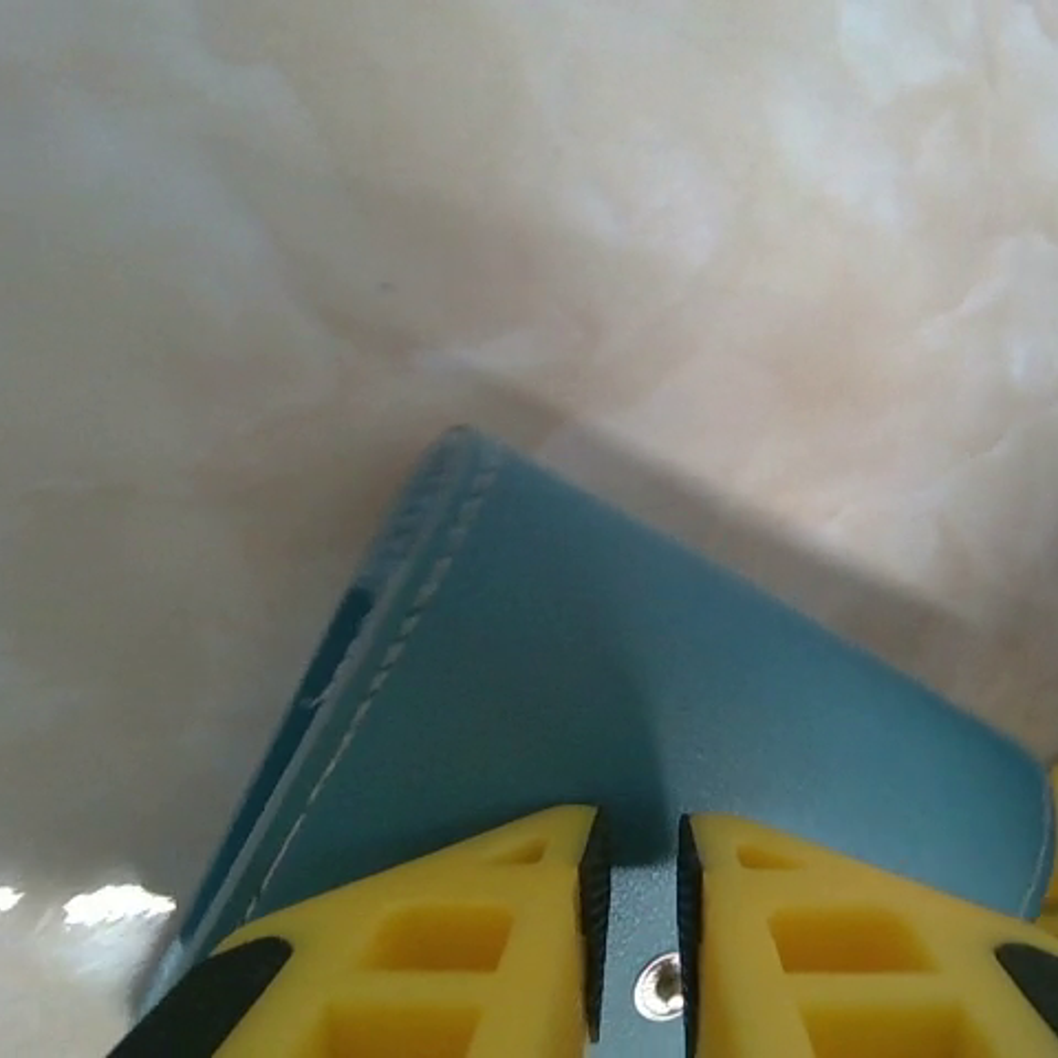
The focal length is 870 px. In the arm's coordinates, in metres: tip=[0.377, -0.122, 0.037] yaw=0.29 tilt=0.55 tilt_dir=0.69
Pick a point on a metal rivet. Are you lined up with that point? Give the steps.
Metal rivet: at (653, 988)
Where the gripper would land: (641, 848)
Gap right in the image ≈ 0.000 m
Gap up in the image ≈ -0.017 m
Image right, in the arm's axes = (cos(yaw), sin(yaw)) = (cos(0.29), sin(0.29)) = (0.958, 0.286)
Image up, in the arm's axes = (-sin(yaw), cos(yaw)) = (-0.286, 0.958)
Move = gap right × image right + gap up × image up = 0.000 × (0.958, 0.286) + (-0.017) × (-0.286, 0.958) = (0.005, -0.016) m
New position = tip + move = (0.377, -0.122) + (0.005, -0.016) = (0.382, -0.138) m
Distance to move = √(0.005² + (-0.016)²) = 0.017 m
Lined up (within 0.02 m)? 0.017 < 0.02, so yes
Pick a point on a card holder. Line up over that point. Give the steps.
Card holder: at (611, 686)
Where the gripper would land: (641, 848)
Gap right in the image ≈ -0.003 m
Gap up in the image ≈ 0.020 m
Image right, in the arm's axes = (cos(yaw), sin(yaw)) = (cos(0.29), sin(0.29)) = (0.958, 0.286)
Image up, in the arm's axes = (-sin(yaw), cos(yaw)) = (-0.286, 0.958)
Move = gap right × image right + gap up × image up = -0.003 × (0.958, 0.286) + 0.020 × (-0.286, 0.958) = (-0.009, 0.018) m
New position = tip + move = (0.377, -0.122) + (-0.009, 0.018) = (0.368, -0.104) m
Distance to move = √((-0.009)² + 0.018²) = 0.02012 m
Lined up before moving (within 0.02 m)? 0.02012 ≥ 0.02, so no
